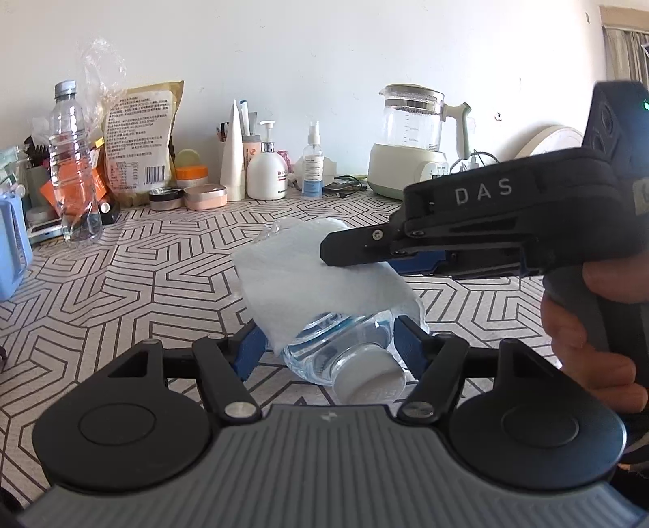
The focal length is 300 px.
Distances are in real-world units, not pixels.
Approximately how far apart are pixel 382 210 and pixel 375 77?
0.423 m

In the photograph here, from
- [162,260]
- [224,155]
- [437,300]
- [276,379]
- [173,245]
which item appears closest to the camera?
[276,379]

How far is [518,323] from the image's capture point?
22.1cm

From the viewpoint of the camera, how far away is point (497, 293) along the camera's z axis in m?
0.272

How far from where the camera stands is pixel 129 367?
7.4cm

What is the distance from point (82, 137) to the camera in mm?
268

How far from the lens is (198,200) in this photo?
461 mm

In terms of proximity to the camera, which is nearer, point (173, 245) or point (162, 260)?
point (162, 260)

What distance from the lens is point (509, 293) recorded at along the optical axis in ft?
0.889

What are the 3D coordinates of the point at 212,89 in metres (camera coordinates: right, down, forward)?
(-0.254, -0.360, 0.565)

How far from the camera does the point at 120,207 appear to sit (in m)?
0.446

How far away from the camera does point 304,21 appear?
0.565 meters

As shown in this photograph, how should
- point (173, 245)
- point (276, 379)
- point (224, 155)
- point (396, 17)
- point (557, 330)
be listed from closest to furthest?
point (557, 330)
point (276, 379)
point (173, 245)
point (224, 155)
point (396, 17)

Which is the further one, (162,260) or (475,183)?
(162,260)

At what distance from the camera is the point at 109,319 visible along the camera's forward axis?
19.2 centimetres

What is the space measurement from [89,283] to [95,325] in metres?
0.082

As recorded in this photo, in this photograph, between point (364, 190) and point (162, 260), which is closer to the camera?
point (162, 260)

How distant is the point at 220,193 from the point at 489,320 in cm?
43.7

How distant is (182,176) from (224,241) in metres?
0.245

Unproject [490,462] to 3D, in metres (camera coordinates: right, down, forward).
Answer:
(0.030, 0.039, 0.040)

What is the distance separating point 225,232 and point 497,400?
374mm

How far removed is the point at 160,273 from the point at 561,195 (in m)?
0.311

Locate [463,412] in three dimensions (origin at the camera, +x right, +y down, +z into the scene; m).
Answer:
(0.030, 0.035, 0.056)
